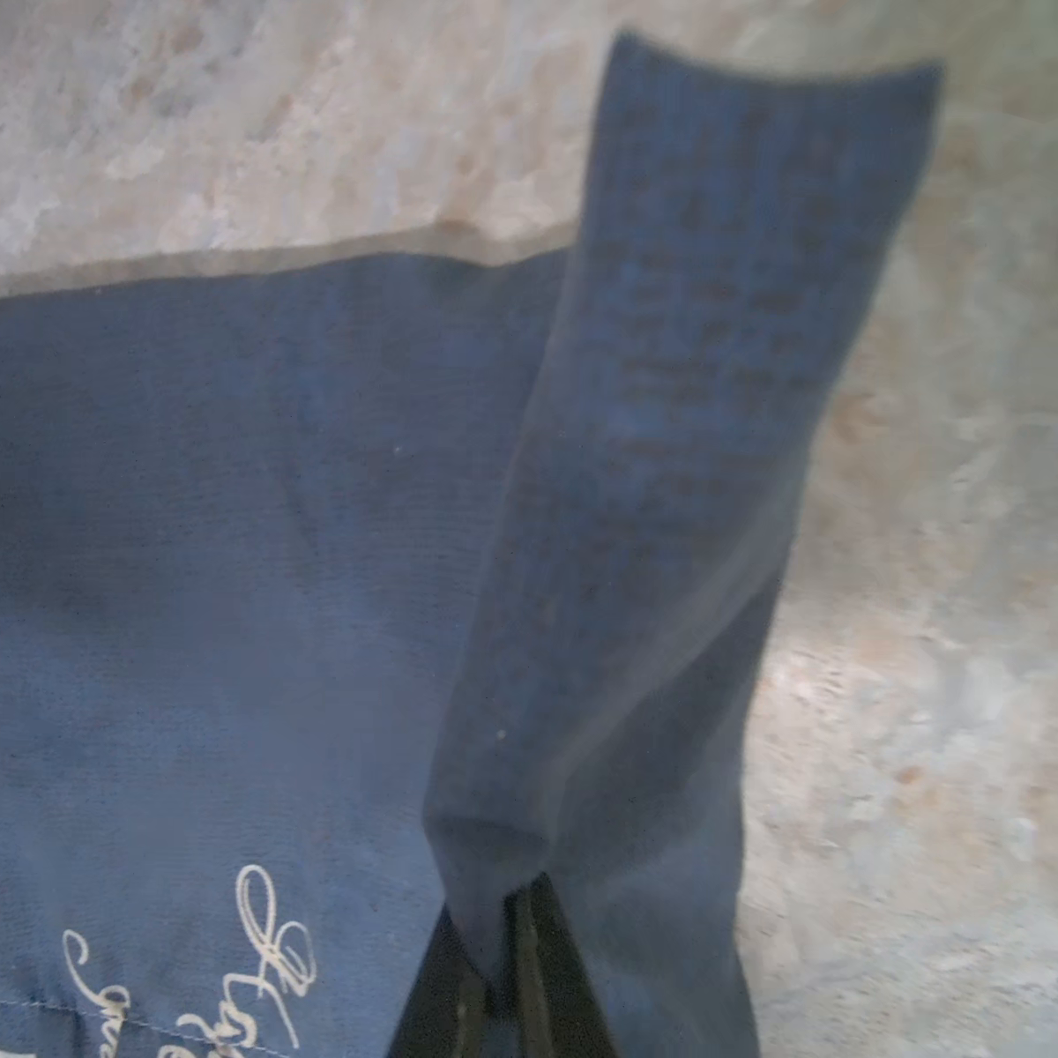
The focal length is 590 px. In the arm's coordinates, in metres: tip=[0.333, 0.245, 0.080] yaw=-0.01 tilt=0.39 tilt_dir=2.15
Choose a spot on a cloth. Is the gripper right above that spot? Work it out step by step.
Cloth: at (219, 619)
Going straight down, the gripper lands at: (505, 890)
Offset right in the picture ≈ -0.093 m
Offset up in the picture ≈ 0.023 m
Picture right, in the arm's axes = (cos(yaw), sin(yaw)) = (cos(-0.01), sin(-0.01)) = (1.000, -0.010)
Picture up, in the arm's axes = (-sin(yaw), cos(yaw)) = (0.010, 1.000)
Move = offset right × picture right + offset up × picture up = -0.093 × (1.000, -0.010) + 0.023 × (0.010, 1.000) = (-0.093, 0.024) m
Goal = tip + move = (0.333, 0.245) + (-0.093, 0.024) = (0.240, 0.269) m
Length of the move = √((-0.093)² + 0.024²) = 0.096 m
Lined up (within 0.02 m)? 0.096 ≥ 0.02, so no
